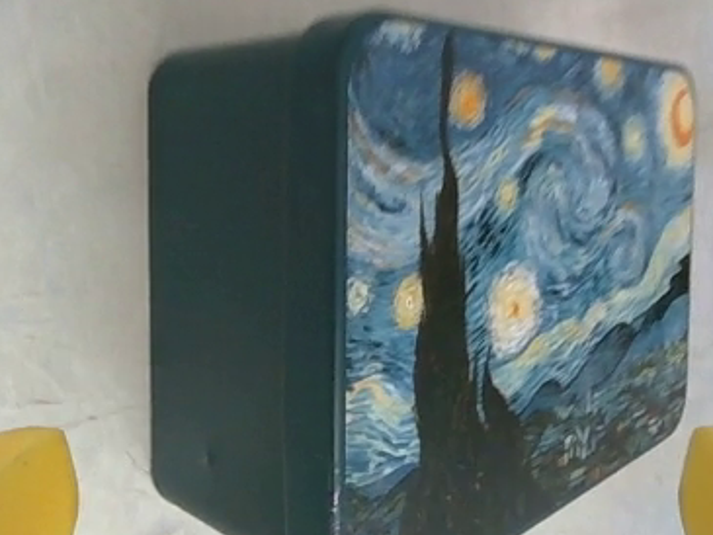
Prompt: What's the lateral misalignment of the starry-night tin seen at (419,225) relative to the jaws?
Response: My estimate is 9 mm to the right.

Prompt: Forward distance along the gripper's pointing direction, fingertips to the starry-night tin?
Response: 75 mm.

